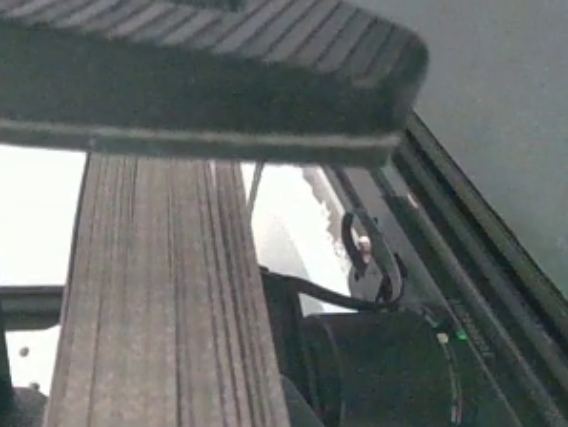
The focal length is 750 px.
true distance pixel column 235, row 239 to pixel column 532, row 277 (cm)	25
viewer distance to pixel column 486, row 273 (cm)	34
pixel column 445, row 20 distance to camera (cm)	37
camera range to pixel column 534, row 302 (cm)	32
